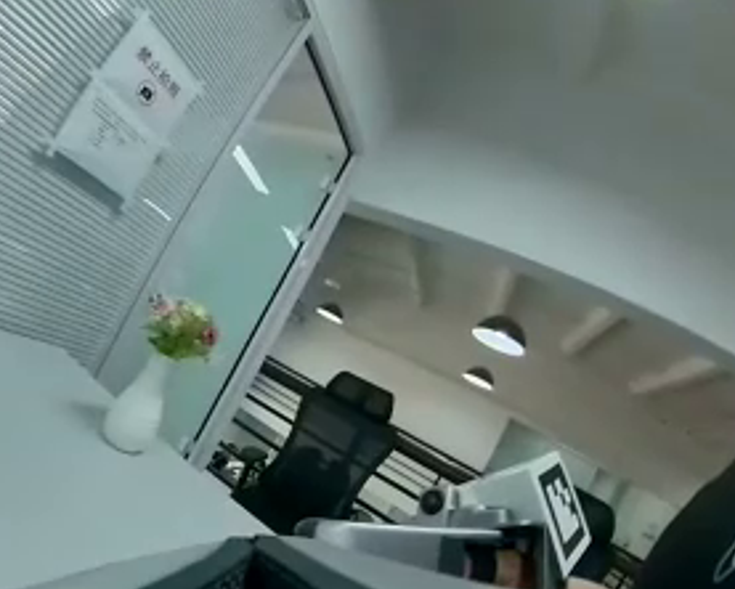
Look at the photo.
more remote of point (x=343, y=163) and point (x=200, y=531)	Point (x=343, y=163)
viewer distance to point (x=356, y=343)	6.33 metres
point (x=306, y=359) to point (x=492, y=133) dist	4.40 metres
point (x=492, y=133) camera range	2.73 metres
